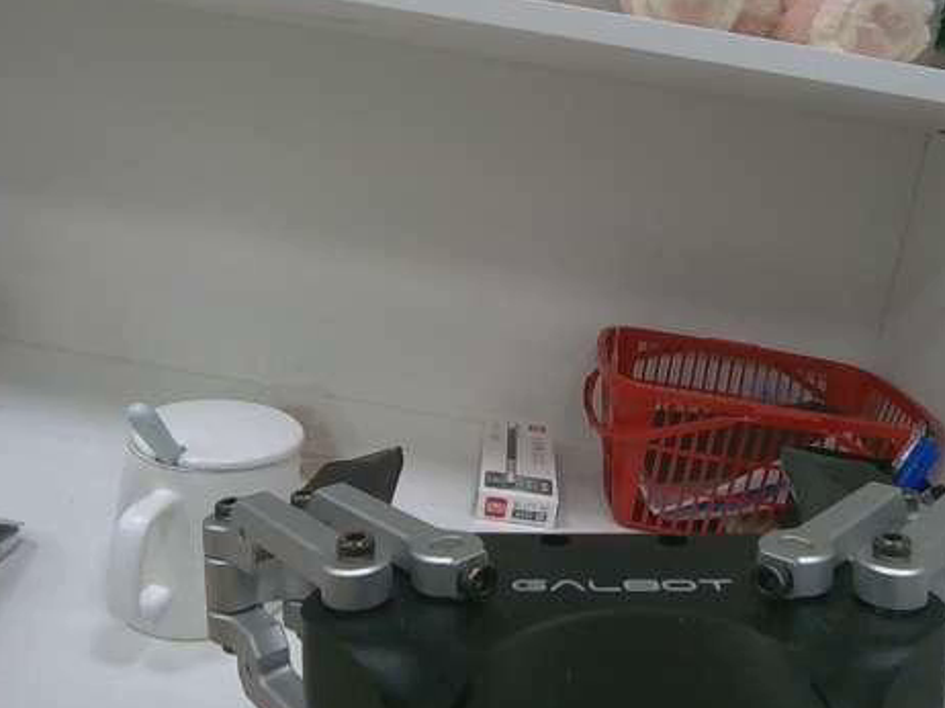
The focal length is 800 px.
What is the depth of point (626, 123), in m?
0.696
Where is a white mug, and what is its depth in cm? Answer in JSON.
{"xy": [244, 447], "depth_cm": 40.2}
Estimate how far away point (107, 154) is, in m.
0.715
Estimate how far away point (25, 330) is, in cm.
74.7
